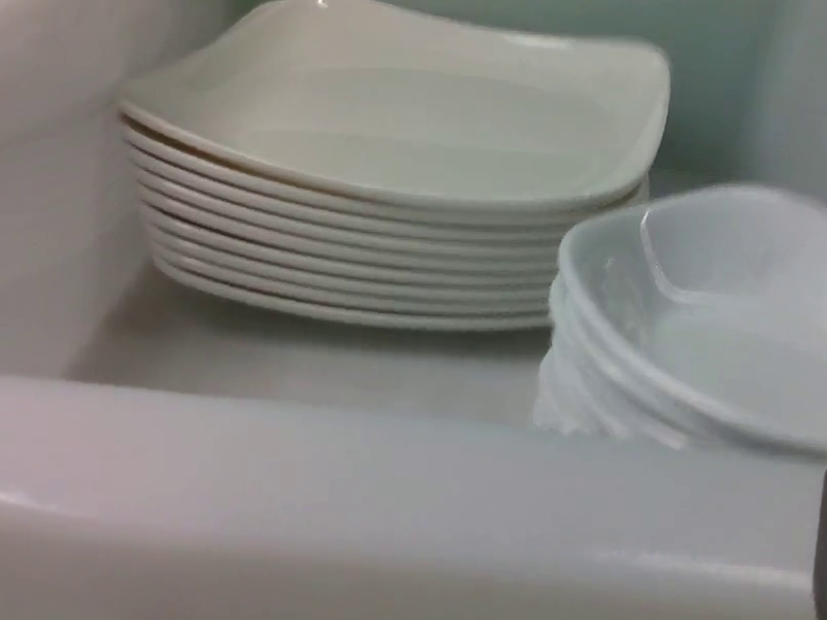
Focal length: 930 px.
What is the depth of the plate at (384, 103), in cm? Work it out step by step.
Real size ≈ 23.6 cm
Edges: (171, 65), (657, 146)
Apparent size = √((657 − 171)² + (146 − 65)²) = 493 px
Depth = focal length × real size / apparent size = 930 × 23.6 / 493 = 44.5 cm
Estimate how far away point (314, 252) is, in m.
0.39
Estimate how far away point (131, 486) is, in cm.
13.6
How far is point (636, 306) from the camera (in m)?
0.30
